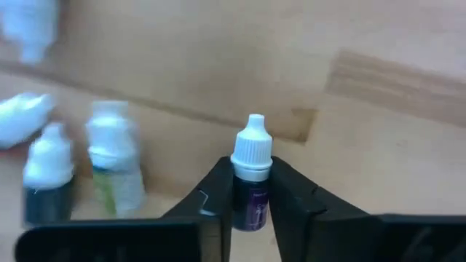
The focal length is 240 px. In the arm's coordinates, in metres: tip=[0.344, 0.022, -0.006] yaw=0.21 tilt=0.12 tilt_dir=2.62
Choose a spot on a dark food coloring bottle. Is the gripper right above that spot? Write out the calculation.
Dark food coloring bottle: at (251, 159)
Where the gripper would land: (255, 171)
Gap right in the image ≈ -0.002 m
Gap up in the image ≈ 0.012 m
Image right, in the arm's axes = (cos(yaw), sin(yaw)) = (cos(0.21), sin(0.21)) = (0.978, 0.208)
Image up, in the arm's axes = (-sin(yaw), cos(yaw)) = (-0.208, 0.978)
Move = gap right × image right + gap up × image up = -0.002 × (0.978, 0.208) + 0.012 × (-0.208, 0.978) = (-0.004, 0.011) m
Target = tip + move = (0.344, 0.022) + (-0.004, 0.011) = (0.340, 0.033) m
Length of the move = √((-0.004)² + 0.011²) = 0.012 m
Lined up (within 0.02 m)? 0.012 < 0.02, so yes
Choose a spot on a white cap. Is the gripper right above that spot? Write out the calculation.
White cap: at (49, 164)
Where the gripper would land: (255, 171)
Gap right in the image ≈ -0.089 m
Gap up in the image ≈ 0.006 m
Image right, in the arm's axes = (cos(yaw), sin(yaw)) = (cos(0.21), sin(0.21)) = (0.978, 0.208)
Image up, in the arm's axes = (-sin(yaw), cos(yaw)) = (-0.208, 0.978)
Move = gap right × image right + gap up × image up = -0.089 × (0.978, 0.208) + 0.006 × (-0.208, 0.978) = (-0.088, -0.013) m
Target = tip + move = (0.344, 0.022) + (-0.088, -0.013) = (0.256, 0.009) m
Length of the move = √((-0.088)² + (-0.013)²) = 0.089 m
Lined up (within 0.02 m)? 0.089 ≥ 0.02, so no
